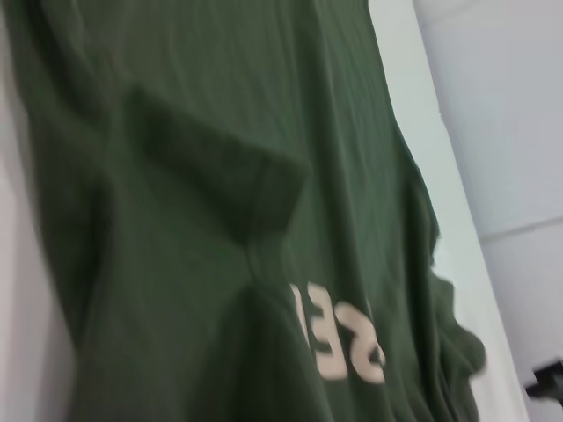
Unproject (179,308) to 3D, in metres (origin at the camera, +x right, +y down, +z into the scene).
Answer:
(-0.038, 0.037, 0.213)

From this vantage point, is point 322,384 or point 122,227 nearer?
point 122,227

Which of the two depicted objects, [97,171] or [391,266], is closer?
[97,171]

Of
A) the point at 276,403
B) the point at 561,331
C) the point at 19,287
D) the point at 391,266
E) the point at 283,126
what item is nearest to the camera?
the point at 19,287

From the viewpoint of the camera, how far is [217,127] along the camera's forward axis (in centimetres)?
28.5

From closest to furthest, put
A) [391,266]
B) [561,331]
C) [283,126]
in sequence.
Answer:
[283,126] < [391,266] < [561,331]

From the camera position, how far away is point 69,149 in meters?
0.18

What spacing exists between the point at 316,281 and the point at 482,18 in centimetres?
73.0

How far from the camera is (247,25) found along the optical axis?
35.7cm

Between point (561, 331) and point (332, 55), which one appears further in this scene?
point (561, 331)

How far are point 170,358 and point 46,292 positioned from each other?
0.05m

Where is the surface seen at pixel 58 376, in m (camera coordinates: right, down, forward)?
(-0.069, 0.051, 0.171)

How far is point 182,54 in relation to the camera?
0.28 m

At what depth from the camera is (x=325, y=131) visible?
404mm

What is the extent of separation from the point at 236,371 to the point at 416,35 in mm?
778

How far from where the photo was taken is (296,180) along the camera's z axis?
33.9cm

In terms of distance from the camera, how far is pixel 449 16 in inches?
36.07

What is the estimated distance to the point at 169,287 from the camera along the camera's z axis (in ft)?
0.69

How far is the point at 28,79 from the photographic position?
18.8 cm

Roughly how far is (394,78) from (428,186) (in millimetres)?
140

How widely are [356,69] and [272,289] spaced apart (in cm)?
31.8

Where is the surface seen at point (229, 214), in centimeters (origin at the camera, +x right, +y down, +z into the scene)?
(-2.3, 0.0, 26.8)

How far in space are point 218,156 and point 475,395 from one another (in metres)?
0.43
